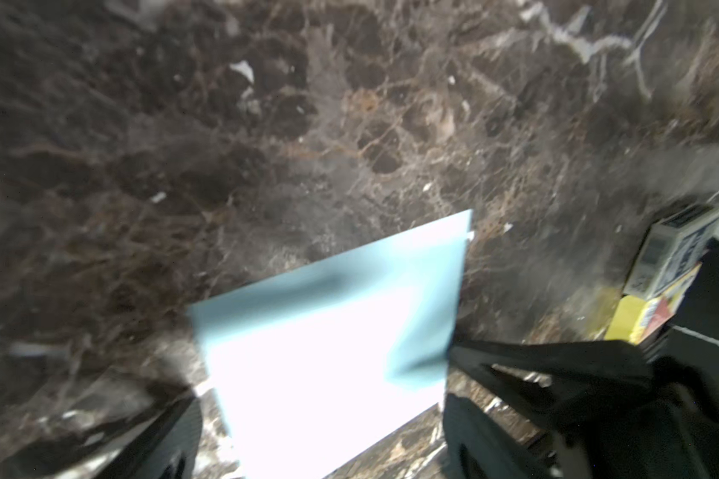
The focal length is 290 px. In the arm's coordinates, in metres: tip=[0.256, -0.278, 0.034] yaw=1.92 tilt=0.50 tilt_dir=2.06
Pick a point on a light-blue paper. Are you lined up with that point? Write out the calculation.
Light-blue paper: at (323, 345)
Going straight down, the gripper lands at: (295, 366)
Gap right in the picture ≈ 0.012 m
Gap up in the picture ≈ 0.005 m
Picture right, in the arm's axes = (cos(yaw), sin(yaw)) = (cos(1.92), sin(1.92)) = (-0.342, 0.940)
Picture up, in the arm's axes = (-sin(yaw), cos(yaw)) = (-0.940, -0.342)
Move = gap right * picture right + gap up * picture up = 0.012 * (-0.342, 0.940) + 0.005 * (-0.940, -0.342) = (-0.009, 0.010) m
New position = tip + move = (0.256, -0.278) + (-0.009, 0.010) = (0.247, -0.268) m
Length of the move = sqrt((-0.009)^2 + 0.010^2) = 0.013 m
Lined up (within 0.02 m)? 0.013 < 0.02, so yes
